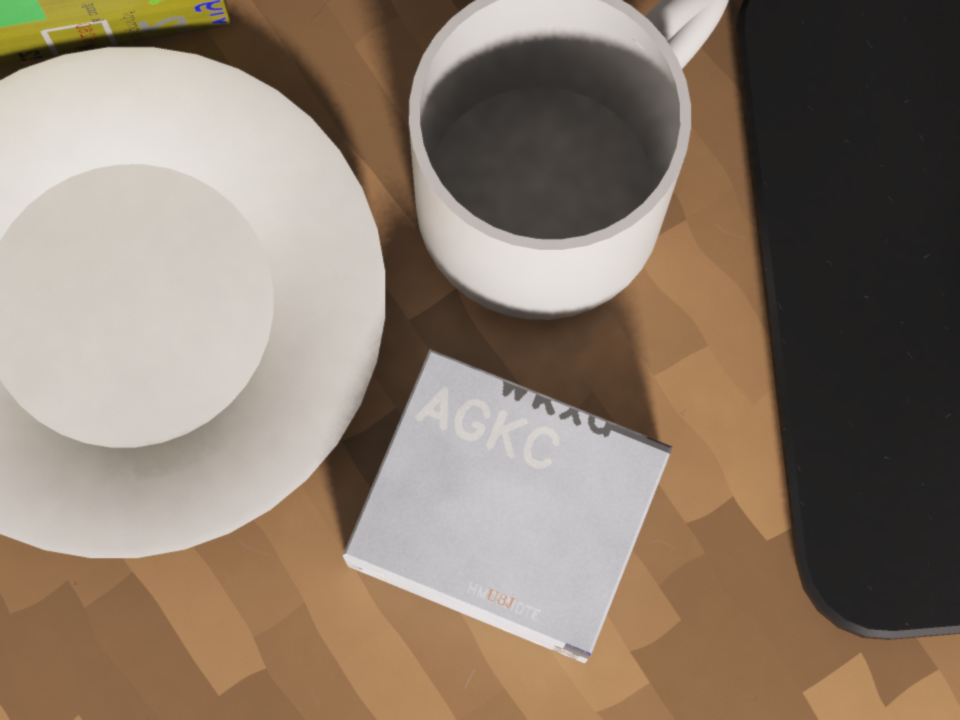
The camera sees the box near x=507, y=506 at a depth of 61.6 cm.
The image puts the plate near x=171, y=301 at a depth of 65.5 cm.
The distance separating point x=750, y=177 and point x=335, y=405 is roughly 15.2 cm.
